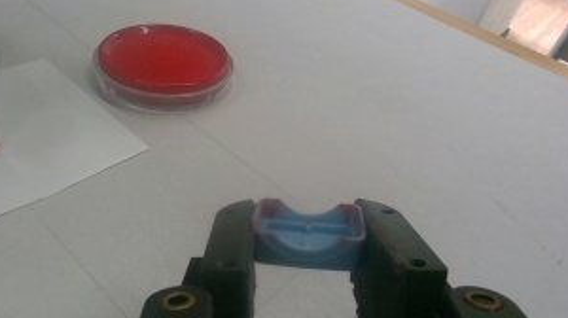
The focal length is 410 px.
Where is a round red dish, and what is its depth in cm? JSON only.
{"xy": [163, 65], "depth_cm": 23.6}
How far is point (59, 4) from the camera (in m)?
0.295
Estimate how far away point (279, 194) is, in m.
0.197
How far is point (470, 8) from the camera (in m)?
1.470
